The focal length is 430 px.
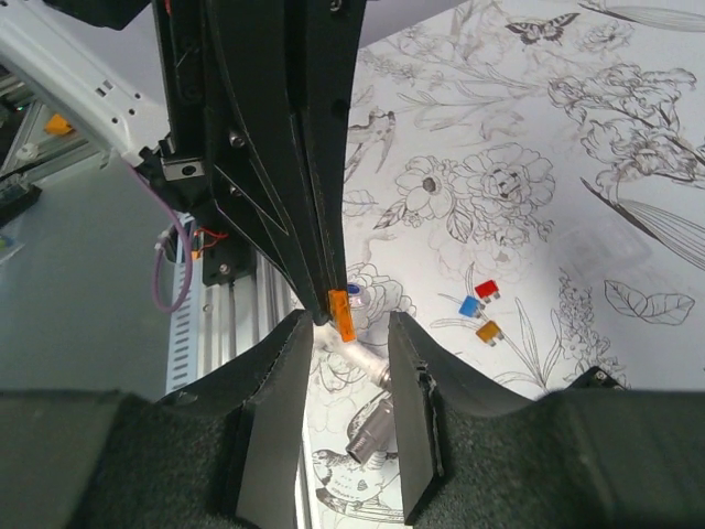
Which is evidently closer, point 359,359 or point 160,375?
point 359,359

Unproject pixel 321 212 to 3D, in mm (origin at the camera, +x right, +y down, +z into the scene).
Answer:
(-13, -21, 165)

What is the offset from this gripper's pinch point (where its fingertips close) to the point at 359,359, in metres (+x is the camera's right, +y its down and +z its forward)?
(0.009, 0.067, 0.247)

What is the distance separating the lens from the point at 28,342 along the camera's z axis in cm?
60.2

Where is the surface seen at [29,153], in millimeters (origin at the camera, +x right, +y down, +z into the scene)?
(-663, -229, 867)

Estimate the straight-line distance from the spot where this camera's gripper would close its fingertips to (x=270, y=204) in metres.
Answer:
0.060

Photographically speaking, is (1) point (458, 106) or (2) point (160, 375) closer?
(2) point (160, 375)

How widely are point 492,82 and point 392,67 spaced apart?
16.0cm

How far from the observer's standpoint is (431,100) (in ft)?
1.887

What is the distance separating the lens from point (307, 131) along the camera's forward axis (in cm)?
15.7

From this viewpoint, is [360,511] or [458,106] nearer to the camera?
[360,511]

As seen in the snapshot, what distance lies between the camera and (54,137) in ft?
2.869

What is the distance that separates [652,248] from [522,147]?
6.91 inches

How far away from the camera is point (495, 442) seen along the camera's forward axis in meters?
0.045

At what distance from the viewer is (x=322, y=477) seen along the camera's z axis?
378 millimetres

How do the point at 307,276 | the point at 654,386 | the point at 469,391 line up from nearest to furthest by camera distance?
the point at 469,391 < the point at 307,276 < the point at 654,386

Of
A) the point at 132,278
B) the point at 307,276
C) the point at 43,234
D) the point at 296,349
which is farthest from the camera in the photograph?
the point at 43,234

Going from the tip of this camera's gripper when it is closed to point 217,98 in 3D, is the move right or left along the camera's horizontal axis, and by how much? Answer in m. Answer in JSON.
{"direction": "left", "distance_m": 0.045}

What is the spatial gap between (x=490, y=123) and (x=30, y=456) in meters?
0.554

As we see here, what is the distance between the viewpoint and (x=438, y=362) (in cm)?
9.6

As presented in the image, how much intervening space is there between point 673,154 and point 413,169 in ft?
0.865

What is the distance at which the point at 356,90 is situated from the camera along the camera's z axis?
64.1cm

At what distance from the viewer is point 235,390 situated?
0.255ft

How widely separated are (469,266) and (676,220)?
0.612 feet

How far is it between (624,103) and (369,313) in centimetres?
36.2

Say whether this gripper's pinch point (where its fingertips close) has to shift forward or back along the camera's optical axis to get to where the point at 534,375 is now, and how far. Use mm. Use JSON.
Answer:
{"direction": "forward", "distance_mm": 213}

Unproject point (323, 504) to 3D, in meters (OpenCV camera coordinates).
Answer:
(-0.028, 0.202, 0.366)
